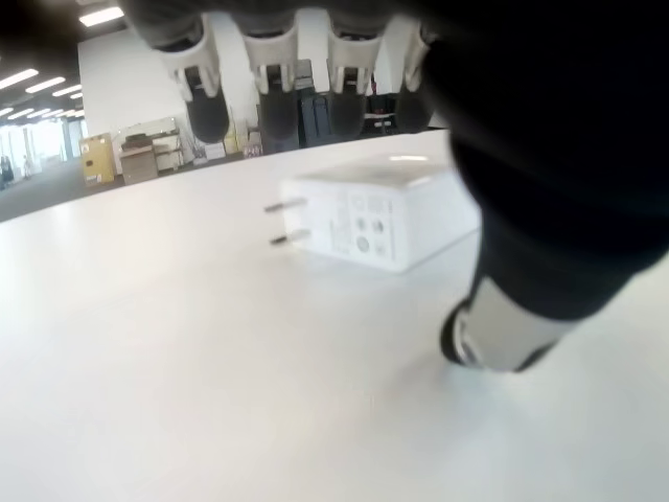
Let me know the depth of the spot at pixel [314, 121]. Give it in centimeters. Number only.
432.1
